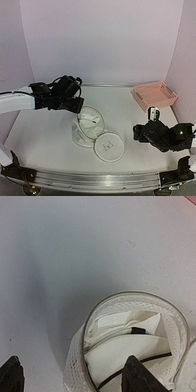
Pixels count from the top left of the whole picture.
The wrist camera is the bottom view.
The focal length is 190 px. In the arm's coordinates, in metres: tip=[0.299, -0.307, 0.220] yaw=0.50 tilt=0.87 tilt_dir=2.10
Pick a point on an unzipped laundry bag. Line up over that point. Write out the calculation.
Unzipped laundry bag: pixel (176, 328)
Where the gripper would land: (75, 361)
Gap right in the image ~ 0.124 m
Gap up in the image ~ 0.028 m
Image right, in the arm's axes = (cos(yaw), sin(yaw)) = (cos(0.50), sin(0.50)) = (0.878, 0.479)
Image up, in the arm's axes = (-sin(yaw), cos(yaw)) = (-0.479, 0.878)
Move = gap right * image right + gap up * image up = 0.124 * (0.878, 0.479) + 0.028 * (-0.479, 0.878) = (0.095, 0.084) m
Goal = tip + move = (0.299, -0.307) + (0.095, 0.084) = (0.394, -0.223) m
Length of the move = sqrt(0.095**2 + 0.084**2) = 0.127 m
Lined up before the move (within 0.02 m)? 0.127 >= 0.02, so no
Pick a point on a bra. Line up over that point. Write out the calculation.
Bra: pixel (123, 353)
Where the gripper would land: (75, 361)
Gap right in the image ~ 0.059 m
Gap up in the image ~ 0.004 m
Image right, in the arm's axes = (cos(yaw), sin(yaw)) = (cos(0.50), sin(0.50)) = (0.878, 0.479)
Image up, in the arm's axes = (-sin(yaw), cos(yaw)) = (-0.479, 0.878)
Move = gap right * image right + gap up * image up = 0.059 * (0.878, 0.479) + 0.004 * (-0.479, 0.878) = (0.050, 0.032) m
Goal = tip + move = (0.299, -0.307) + (0.050, 0.032) = (0.349, -0.275) m
Length of the move = sqrt(0.050**2 + 0.032**2) = 0.059 m
Lined up before the move (within 0.02 m)? 0.059 >= 0.02, so no
